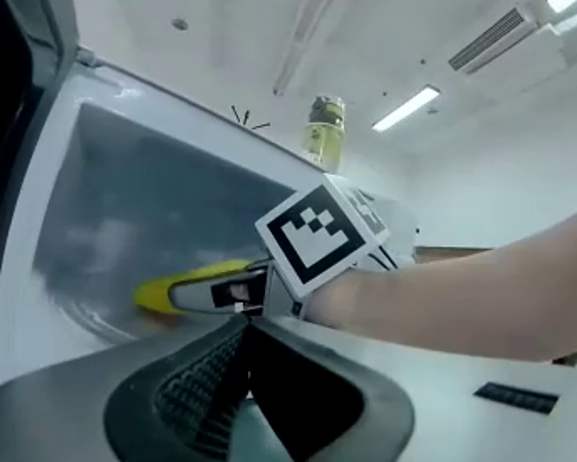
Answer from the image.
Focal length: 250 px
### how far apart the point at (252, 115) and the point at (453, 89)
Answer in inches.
Approx. 116.8 inches

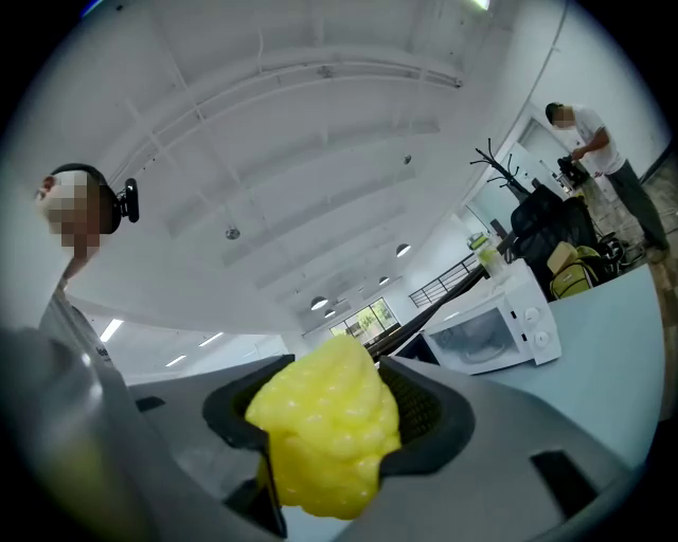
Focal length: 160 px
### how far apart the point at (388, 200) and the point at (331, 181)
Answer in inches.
Approx. 79.7 inches

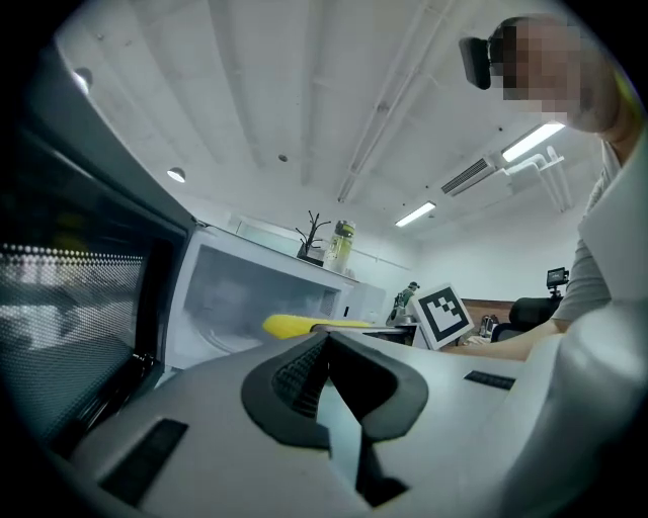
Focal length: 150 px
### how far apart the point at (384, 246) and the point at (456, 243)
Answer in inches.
Approx. 75.0 inches

